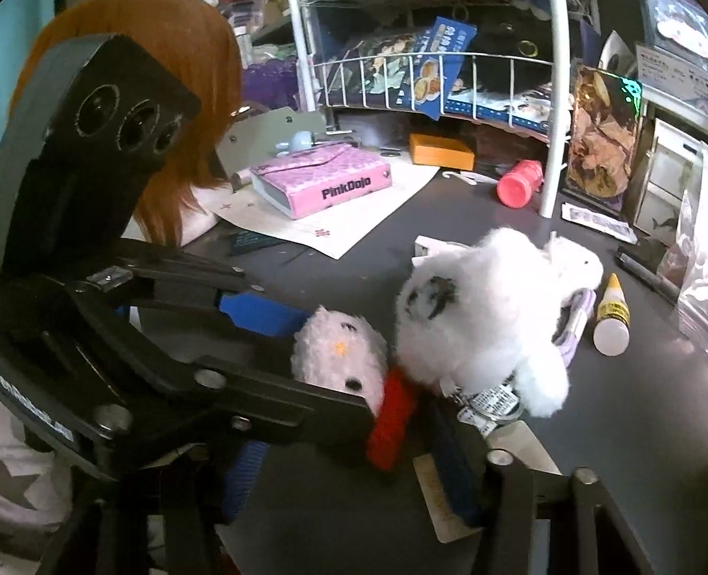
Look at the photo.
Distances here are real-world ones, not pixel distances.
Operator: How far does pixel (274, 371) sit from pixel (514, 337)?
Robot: 0.112 meters
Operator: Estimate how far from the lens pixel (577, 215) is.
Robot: 0.239 meters
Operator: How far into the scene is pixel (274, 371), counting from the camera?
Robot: 0.149 meters
